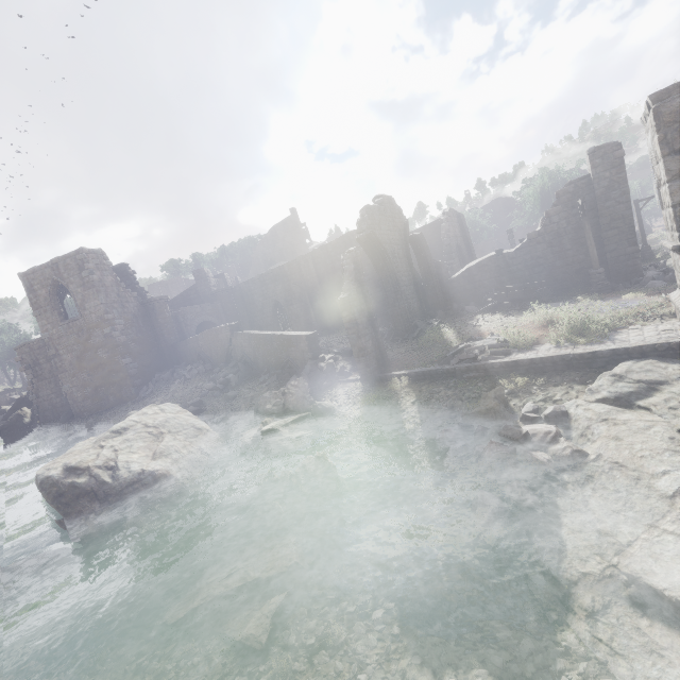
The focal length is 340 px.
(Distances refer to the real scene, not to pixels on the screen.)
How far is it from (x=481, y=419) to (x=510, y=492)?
2.65 m

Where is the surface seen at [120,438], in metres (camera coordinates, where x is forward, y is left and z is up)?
(12.18, 7.86, -3.52)

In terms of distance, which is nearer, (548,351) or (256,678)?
(256,678)

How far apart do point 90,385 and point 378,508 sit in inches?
1010

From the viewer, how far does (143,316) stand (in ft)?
90.4

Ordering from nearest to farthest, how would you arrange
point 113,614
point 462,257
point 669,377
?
point 669,377 → point 113,614 → point 462,257

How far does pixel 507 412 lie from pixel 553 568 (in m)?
4.15

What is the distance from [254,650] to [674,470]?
8.08 metres

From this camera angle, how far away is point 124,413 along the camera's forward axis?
22.7m

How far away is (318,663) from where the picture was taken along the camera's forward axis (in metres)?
5.75

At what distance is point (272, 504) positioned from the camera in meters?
9.66

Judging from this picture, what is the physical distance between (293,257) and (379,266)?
170 feet

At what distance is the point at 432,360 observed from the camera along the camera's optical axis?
14.1 meters

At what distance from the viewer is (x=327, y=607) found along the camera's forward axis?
674 centimetres

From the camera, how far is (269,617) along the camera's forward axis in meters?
6.71

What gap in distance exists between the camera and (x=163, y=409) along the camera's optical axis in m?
15.1

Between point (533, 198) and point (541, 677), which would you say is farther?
point (533, 198)

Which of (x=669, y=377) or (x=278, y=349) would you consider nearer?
(x=669, y=377)

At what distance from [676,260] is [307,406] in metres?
12.8

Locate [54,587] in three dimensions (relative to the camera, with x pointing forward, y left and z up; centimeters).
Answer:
(938, 787, -682)

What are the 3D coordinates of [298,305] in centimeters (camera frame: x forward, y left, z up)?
(3016, 372, 306)

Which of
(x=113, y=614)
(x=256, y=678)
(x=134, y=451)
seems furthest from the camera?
(x=134, y=451)

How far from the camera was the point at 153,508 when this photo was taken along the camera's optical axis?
10.7m
